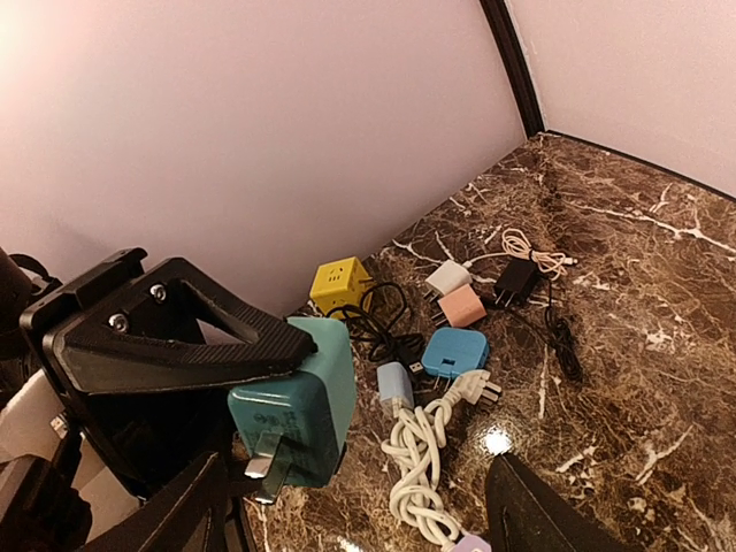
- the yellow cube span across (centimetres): 8.4
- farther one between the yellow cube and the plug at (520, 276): yellow cube
